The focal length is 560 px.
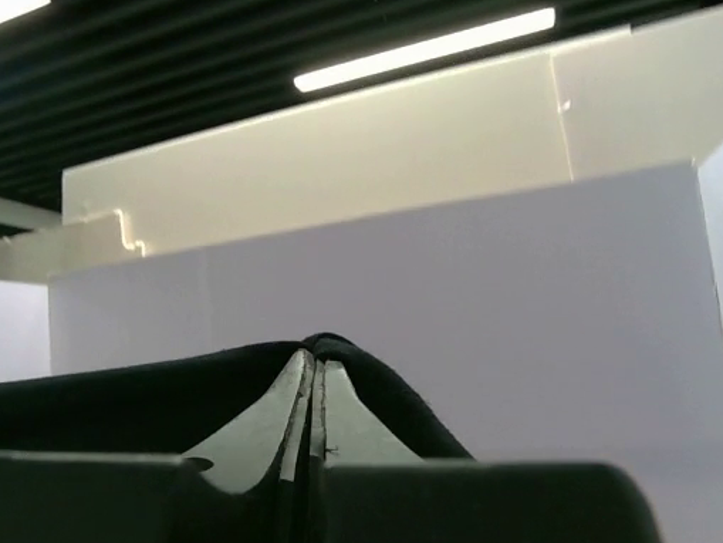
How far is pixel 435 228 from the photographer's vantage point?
2.975ft

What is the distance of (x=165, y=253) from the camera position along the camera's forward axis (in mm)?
1063

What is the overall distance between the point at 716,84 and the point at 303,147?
69.2cm

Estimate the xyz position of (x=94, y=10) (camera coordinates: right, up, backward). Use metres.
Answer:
(-0.991, 0.966, -2.060)

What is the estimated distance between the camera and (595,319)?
821mm

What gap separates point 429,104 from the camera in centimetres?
102.1

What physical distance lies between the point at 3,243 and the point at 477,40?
1999 millimetres

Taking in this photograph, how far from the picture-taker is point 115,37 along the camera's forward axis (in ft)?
7.16

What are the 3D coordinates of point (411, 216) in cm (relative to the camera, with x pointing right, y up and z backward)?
(8.1, 8.8, -92.1)

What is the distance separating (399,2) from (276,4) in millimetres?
485

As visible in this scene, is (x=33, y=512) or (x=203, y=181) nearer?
(x=33, y=512)

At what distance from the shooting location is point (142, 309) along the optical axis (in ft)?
3.49

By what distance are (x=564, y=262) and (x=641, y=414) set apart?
242 mm

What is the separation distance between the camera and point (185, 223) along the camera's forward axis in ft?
3.72

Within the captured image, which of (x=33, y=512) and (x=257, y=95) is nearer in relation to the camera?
(x=33, y=512)

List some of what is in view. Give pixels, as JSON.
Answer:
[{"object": "black cloth", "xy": [101, 398]}]

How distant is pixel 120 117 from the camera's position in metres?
2.74

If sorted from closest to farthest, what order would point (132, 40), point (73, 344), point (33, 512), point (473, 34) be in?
point (33, 512)
point (73, 344)
point (132, 40)
point (473, 34)
